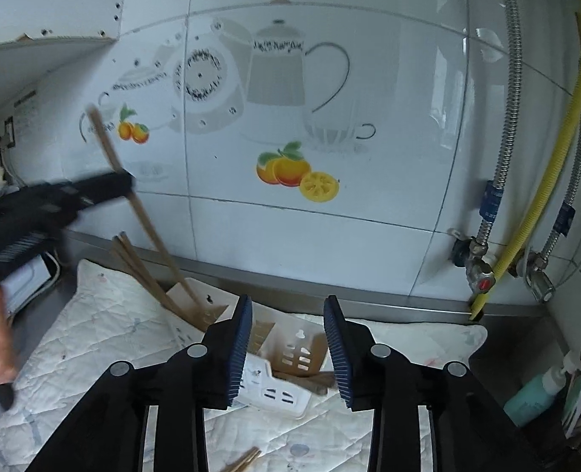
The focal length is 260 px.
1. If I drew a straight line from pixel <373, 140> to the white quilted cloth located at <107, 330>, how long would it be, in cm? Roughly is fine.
51 cm.
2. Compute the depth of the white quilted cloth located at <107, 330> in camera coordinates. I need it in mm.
362 mm.
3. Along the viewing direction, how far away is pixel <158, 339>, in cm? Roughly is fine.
37 cm.
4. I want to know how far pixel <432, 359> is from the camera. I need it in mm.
354 mm.
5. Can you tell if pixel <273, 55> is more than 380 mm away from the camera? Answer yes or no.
No.
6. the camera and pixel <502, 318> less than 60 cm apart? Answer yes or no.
Yes.
